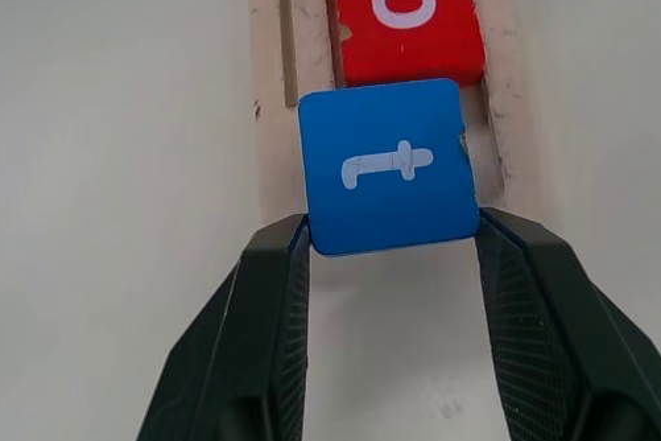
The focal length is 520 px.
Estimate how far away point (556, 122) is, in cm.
13.1
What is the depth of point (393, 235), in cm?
9.1
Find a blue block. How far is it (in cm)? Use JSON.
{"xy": [388, 169], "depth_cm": 9.3}
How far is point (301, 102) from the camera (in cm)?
9.9
